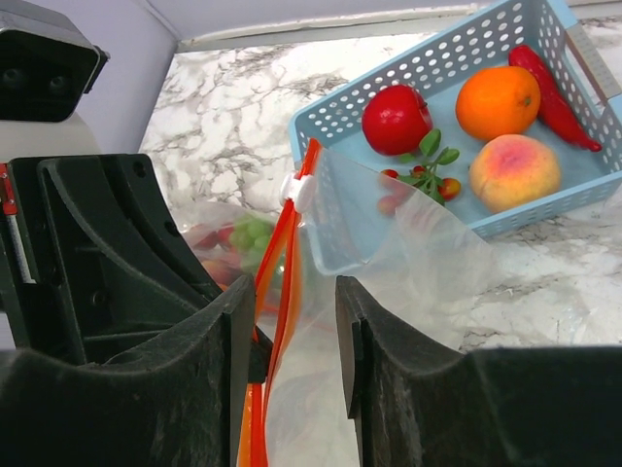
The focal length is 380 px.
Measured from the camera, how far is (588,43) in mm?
319

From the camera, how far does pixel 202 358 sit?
0.076 meters

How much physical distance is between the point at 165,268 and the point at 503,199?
300 mm

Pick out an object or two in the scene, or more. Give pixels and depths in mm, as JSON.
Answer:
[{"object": "red apple", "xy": [397, 119], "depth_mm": 409}, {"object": "long red pepper", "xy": [552, 88], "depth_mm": 383}, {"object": "white slider", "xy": [299, 192], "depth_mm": 150}, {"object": "zipper", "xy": [289, 279], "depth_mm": 160}, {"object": "blue basket", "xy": [340, 122], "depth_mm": 486}]

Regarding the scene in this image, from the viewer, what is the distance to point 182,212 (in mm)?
644

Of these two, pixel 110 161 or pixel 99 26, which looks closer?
pixel 110 161

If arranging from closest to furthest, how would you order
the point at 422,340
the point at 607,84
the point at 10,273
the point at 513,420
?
1. the point at 513,420
2. the point at 422,340
3. the point at 10,273
4. the point at 607,84

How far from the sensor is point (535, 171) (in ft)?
1.079

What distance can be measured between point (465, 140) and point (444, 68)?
0.085 meters

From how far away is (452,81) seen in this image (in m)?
0.450

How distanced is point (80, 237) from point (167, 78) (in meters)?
0.721

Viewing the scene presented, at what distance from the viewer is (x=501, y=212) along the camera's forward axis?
356mm

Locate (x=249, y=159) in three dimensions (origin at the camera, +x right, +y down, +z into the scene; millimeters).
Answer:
(-100, -120, 603)

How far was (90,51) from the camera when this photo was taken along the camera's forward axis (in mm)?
167

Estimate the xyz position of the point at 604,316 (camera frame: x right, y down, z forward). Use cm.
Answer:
(26.0, 7.3, 33.8)

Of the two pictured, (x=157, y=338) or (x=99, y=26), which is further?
(x=99, y=26)

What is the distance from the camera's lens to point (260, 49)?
655 millimetres

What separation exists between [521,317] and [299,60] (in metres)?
0.479
